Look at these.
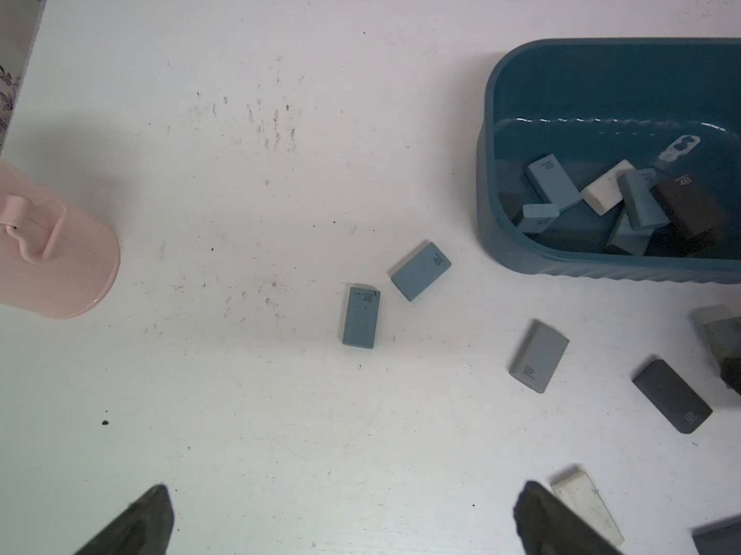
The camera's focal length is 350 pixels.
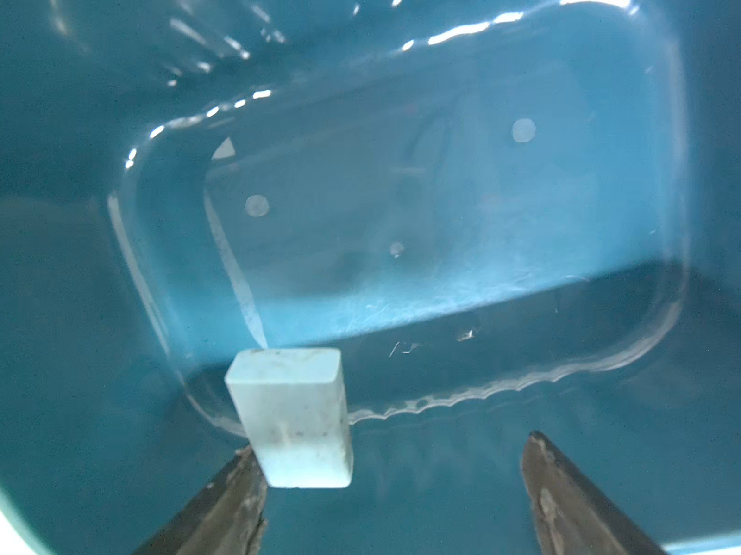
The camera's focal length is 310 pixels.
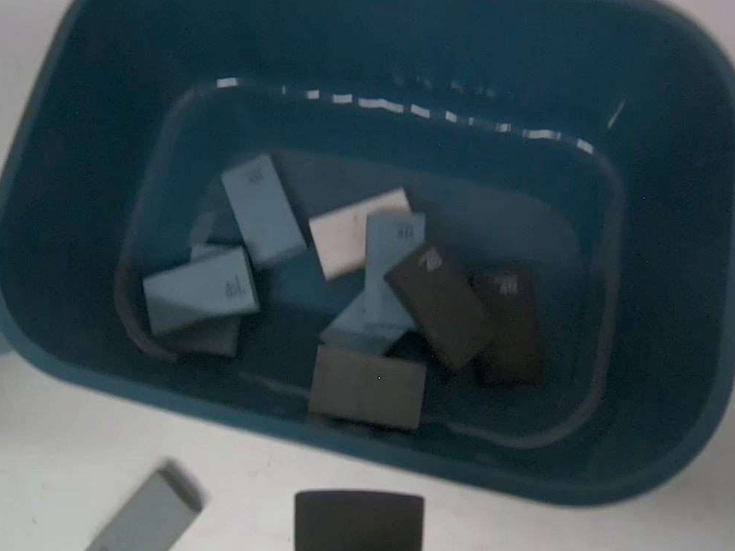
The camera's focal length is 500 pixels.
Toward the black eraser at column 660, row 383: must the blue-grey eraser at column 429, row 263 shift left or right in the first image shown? Right.
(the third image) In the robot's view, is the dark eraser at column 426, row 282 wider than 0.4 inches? Yes.
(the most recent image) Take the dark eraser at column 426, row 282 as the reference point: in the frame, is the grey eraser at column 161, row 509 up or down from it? Down.
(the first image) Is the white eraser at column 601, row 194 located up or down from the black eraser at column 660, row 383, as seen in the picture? Up.
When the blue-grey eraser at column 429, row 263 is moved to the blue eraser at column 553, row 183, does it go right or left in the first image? Right.
